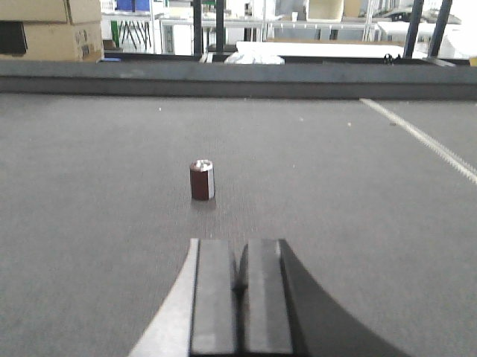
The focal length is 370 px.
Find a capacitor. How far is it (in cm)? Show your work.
Position in the image: (202, 181)
Opposite edges: (200, 160), (203, 200)
Size in the image = sqrt((203 - 200)^2 + (200 - 160)^2) = 40 px
Actual size: about 5.3 cm
Depth = focal length * actual size / size in the image = 370 * 5.3 / 40 = 49.0 cm
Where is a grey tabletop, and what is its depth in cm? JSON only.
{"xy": [90, 224], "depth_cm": 43.4}
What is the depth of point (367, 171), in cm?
56.3
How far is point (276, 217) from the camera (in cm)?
44.5
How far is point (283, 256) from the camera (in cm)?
10.7
